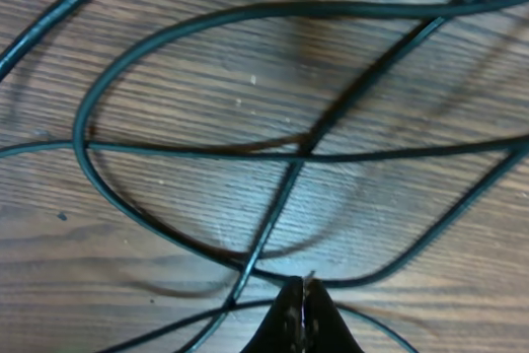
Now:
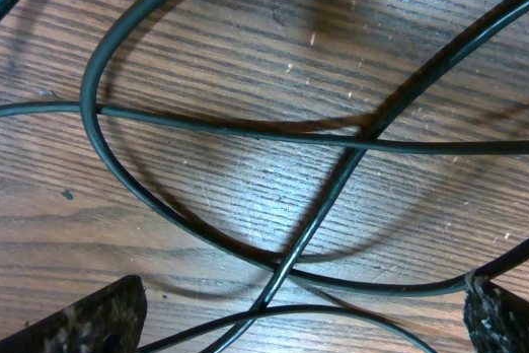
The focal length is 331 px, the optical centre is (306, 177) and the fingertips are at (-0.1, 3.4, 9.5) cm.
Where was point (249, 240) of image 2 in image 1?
[221, 244]
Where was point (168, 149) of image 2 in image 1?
[146, 172]
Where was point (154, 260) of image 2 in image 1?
[140, 268]
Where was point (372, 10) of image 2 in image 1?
[297, 56]
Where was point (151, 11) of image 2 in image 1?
[127, 65]
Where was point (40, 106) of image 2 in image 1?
[38, 145]
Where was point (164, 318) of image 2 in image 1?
[154, 321]
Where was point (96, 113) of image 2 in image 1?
[85, 147]
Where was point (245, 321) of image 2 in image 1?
[218, 315]
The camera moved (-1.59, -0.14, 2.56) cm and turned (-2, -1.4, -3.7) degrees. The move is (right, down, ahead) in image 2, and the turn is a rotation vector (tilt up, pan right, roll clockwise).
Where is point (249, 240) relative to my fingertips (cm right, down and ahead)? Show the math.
In image 1: (221, 244)
Lens distortion: small
Corrected for the turn = (221, 244) rotated by (2, 1.4, 3.7) degrees = (226, 226)
Shift in x = 226 − 249 = -23 px
Pixels from centre = 226 − 306 = -80 px
Depth = (focal length × move right − pixels from centre × move ahead) ÷ shift = (331 × (-1.59) − (-80) × 2.56) ÷ (-23) = (-526.29 − (-204.8)) ÷ (-23) = -321.49 ÷ (-23) = 14.0 cm
Right of the camera = (x − centre x) × depth ÷ focal length = (249 − 306) × 14.0 ÷ 331 = -2.4 cm
Down from the camera = (y − centre y) × depth ÷ focal length = (240 − 177) × 14.0 ÷ 331 = 2.7 cm
From the fingertips = (right, down, depth) − fingertips = (-2.4, 2.7, 14.0) − (-0.1, 3.4, 9.5) = (-2.3, -0.7, 4.5) cm
Would the fingertips close on that exact spot? no
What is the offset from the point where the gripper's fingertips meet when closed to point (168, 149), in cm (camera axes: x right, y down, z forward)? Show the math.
In image 1: (146, 172)
Lens distortion: small, but the parallax is too slight for a reliable depth
Estimated depth ≈ 11.7 cm
Right of the camera = (x − centre x) × depth ÷ focal length = (168 − 306) × 11.7 ÷ 331 = -4.9 cm
Down from the camera = (y − centre y) × depth ÷ focal length = (149 − 177) × 11.7 ÷ 331 = -1.0 cm
From the fingertips = (right, down, depth) − fingertips = (-4.9, -1.0, 11.7) − (-0.1, 3.4, 9.5) = (-4.8, -4.4, 2.2) cm
Would the fingertips close on that exact spot? no
